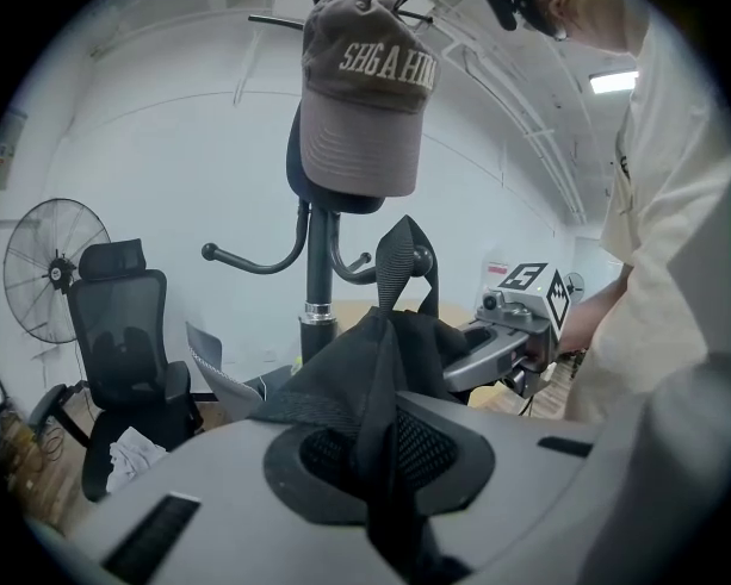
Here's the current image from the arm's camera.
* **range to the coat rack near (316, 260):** 0.195 m
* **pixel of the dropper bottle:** not in frame
